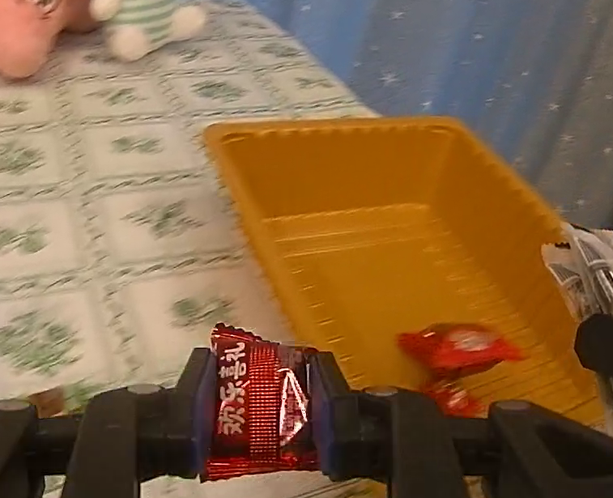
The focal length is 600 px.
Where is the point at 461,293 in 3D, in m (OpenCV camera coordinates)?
(0.108, 0.031, 0.413)

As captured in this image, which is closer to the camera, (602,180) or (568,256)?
(568,256)

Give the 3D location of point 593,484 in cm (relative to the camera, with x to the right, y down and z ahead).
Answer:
(3.8, 3.1, 6.9)

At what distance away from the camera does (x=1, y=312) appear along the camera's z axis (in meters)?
0.314

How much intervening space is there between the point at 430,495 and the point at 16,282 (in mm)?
323

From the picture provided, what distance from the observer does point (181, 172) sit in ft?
1.462

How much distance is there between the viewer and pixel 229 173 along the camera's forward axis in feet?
1.155

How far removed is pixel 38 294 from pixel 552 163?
1.085 meters

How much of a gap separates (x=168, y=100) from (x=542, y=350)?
37.8 cm

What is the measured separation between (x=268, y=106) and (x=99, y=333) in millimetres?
303

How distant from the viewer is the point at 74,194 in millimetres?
403

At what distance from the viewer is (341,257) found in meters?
0.415

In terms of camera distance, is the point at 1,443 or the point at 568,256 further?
the point at 568,256

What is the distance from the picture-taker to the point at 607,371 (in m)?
0.176

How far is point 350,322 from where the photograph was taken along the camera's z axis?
370 mm

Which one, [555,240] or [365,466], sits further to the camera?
[555,240]

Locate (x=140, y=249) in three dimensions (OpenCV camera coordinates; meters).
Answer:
(-0.106, 0.000, 0.379)

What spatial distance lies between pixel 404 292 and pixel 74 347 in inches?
8.43

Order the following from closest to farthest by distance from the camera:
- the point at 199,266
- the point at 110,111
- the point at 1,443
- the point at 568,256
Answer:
the point at 1,443 → the point at 568,256 → the point at 199,266 → the point at 110,111

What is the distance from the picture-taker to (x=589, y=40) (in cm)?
101.3

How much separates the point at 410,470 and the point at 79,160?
1.335 ft

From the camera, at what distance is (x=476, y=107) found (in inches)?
43.12

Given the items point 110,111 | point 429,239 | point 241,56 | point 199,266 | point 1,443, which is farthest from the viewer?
point 241,56
